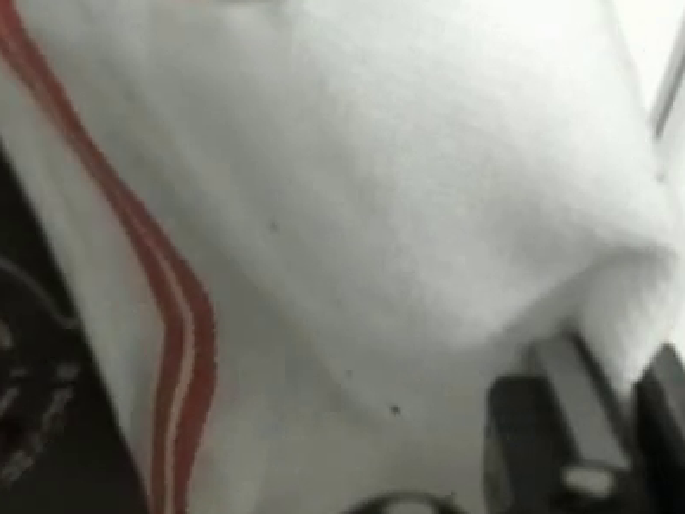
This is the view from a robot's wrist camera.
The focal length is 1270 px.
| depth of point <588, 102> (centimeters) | 16.9 |
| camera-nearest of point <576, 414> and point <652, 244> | point <576, 414> |
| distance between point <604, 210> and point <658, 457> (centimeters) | 3.8 |
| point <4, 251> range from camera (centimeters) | 29.7 |
